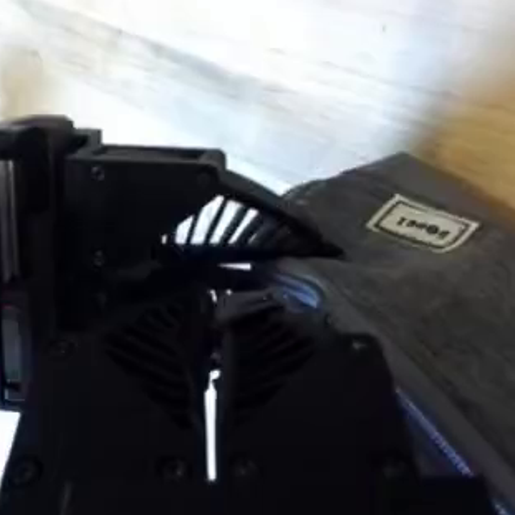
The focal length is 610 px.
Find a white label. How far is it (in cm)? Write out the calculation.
Pixel: (413, 222)
Opposite edges: (378, 210), (466, 239)
Size in pixels = √((466 − 378)² + (239 − 210)²) = 93 px
Actual size ≈ 3.5 cm
Distance from the camera = focal length × actual size ÷ size in pixels = 610 × 3.5 ÷ 93 = 23.0 cm
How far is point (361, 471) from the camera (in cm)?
10.8
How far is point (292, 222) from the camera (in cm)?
21.6
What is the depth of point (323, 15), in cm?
32.1
